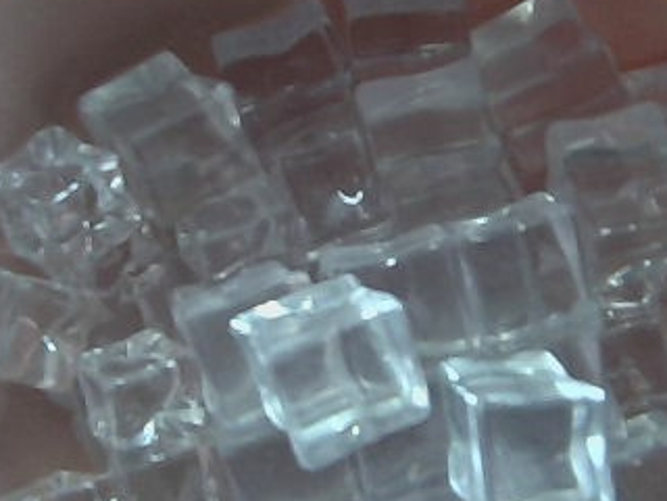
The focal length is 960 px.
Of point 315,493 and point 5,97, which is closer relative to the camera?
point 5,97

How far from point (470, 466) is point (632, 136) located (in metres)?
0.06

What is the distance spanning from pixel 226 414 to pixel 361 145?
0.05 m

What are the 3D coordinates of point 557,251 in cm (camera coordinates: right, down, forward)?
(3.9, 0.0, 17.1)

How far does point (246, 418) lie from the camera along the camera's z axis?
175 mm

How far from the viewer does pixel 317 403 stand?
14.7 centimetres

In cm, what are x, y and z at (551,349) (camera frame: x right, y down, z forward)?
(3.8, 1.7, 17.2)

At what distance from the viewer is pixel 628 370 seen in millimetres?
182

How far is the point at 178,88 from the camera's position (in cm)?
17.0

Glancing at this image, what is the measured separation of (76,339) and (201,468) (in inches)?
1.30

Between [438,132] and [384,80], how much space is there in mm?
14

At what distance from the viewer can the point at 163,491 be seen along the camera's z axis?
0.18 m

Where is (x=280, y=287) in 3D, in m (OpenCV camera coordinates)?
(-0.009, 0.006, 0.171)

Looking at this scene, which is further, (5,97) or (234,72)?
(234,72)

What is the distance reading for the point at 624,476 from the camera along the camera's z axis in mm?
177

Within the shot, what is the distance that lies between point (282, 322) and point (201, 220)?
0.03m

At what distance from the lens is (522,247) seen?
0.17 m

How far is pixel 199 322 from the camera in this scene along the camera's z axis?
0.565 feet

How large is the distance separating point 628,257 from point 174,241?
0.08 m

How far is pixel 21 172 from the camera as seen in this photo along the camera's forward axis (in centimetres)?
16.4

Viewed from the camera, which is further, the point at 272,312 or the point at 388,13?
the point at 388,13
